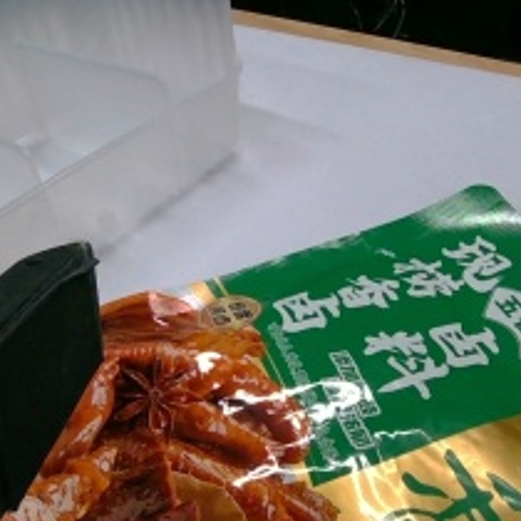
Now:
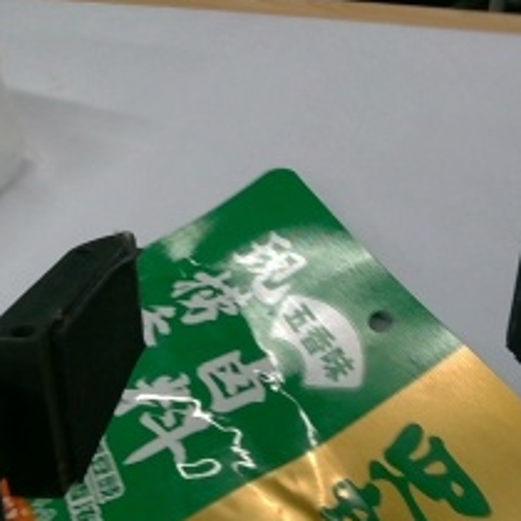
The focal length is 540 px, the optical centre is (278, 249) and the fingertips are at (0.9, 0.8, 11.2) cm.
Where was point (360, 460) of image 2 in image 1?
out of view
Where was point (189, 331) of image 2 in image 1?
[415, 301]
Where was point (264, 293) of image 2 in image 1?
[474, 283]
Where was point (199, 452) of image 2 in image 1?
[440, 393]
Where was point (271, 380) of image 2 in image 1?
[491, 350]
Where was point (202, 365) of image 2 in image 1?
[432, 329]
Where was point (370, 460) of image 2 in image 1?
out of view
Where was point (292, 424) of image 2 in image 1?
[517, 386]
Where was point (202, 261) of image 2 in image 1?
[415, 250]
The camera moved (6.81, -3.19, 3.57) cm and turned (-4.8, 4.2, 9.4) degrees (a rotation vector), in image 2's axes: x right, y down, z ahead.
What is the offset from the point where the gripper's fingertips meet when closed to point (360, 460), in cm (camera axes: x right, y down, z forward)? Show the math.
Match in image 1: out of view, so can't triangulate
Estimated depth ≈ 14.4 cm
Right of the camera = (x − centre x) × depth ÷ focal length = (360 − 278) × 14.4 ÷ 540 = 2.2 cm
Down from the camera = (y − centre y) × depth ÷ focal length = (460 − 249) × 14.4 ÷ 540 = 5.6 cm
From the fingertips = (right, down, depth) − fingertips = (2.2, 5.6, 14.4) − (0.9, 0.8, 11.2) = (1.3, 4.8, 3.2) cm
Between the fingers? no
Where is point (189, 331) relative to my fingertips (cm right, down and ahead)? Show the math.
Match in image 1: (415, 301)
Lens distortion: small
With the camera's turn undone = (415, 301) rotated by (4.8, -4.2, -9.4) degrees = (376, 236)
Disparity in x = 376 − 189 = 187 px
Pixels from centre = 376 − 278 = 98 px
Depth = (focal length × move right − pixels from centre × move ahead) ÷ disparity = (540 × 6.81 − 98 × 3.57) ÷ 187 = (3677.4 − 349.86) ÷ 187 = 3327.54 ÷ 187 = 17.8 cm
Right of the camera = (x − centre x) × depth ÷ focal length = (189 − 278) × 17.8 ÷ 540 = -2.9 cm
Down from the camera = (y − centre y) × depth ÷ focal length = (331 − 249) × 17.8 ÷ 540 = 2.7 cm
From the fingertips = (right, down, depth) − fingertips = (-2.9, 2.7, 17.8) − (0.9, 0.8, 11.2) = (-3.8, 1.9, 6.6) cm
Between the fingers? no
